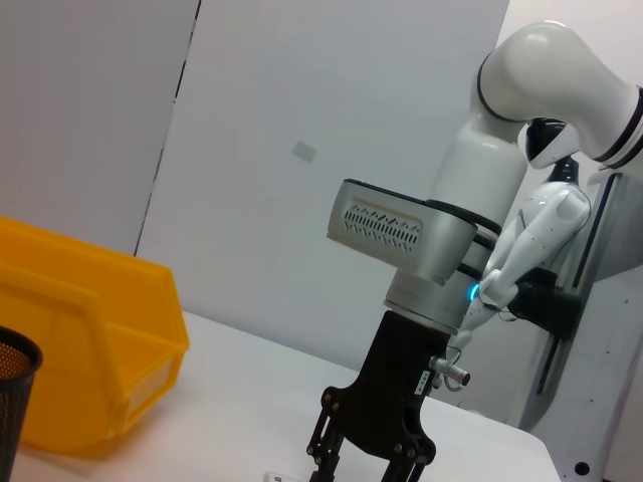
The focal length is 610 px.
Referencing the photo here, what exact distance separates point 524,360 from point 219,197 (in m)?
1.583

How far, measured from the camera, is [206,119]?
859 millimetres

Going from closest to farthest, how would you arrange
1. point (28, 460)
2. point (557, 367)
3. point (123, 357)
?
point (28, 460) → point (123, 357) → point (557, 367)

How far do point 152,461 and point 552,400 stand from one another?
175.3cm

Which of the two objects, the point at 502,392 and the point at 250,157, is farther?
the point at 502,392

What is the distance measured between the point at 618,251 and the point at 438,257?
5.500 ft

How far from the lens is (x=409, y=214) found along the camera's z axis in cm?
43.6

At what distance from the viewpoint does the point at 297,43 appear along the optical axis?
0.840 metres

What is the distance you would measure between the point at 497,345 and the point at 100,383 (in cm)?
198.0

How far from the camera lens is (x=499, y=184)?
1.559ft

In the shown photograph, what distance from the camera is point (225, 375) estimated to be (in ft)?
2.199

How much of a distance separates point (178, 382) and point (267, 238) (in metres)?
0.289

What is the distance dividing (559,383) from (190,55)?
1.593 meters

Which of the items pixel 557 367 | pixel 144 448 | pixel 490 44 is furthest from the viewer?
pixel 557 367

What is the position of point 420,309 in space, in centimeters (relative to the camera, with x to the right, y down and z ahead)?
(7.8, 4.9, 45.1)

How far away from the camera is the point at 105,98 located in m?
0.856

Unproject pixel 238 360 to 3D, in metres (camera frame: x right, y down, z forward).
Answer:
(-0.090, 0.139, 0.726)

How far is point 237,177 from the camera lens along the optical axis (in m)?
0.857

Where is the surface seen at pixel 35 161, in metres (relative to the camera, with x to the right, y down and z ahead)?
(-0.395, -0.117, 0.875)

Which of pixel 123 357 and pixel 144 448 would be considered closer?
pixel 144 448

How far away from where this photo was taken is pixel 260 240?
0.856 meters

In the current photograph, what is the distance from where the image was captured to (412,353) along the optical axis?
0.450 m

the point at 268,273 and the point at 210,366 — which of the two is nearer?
the point at 210,366
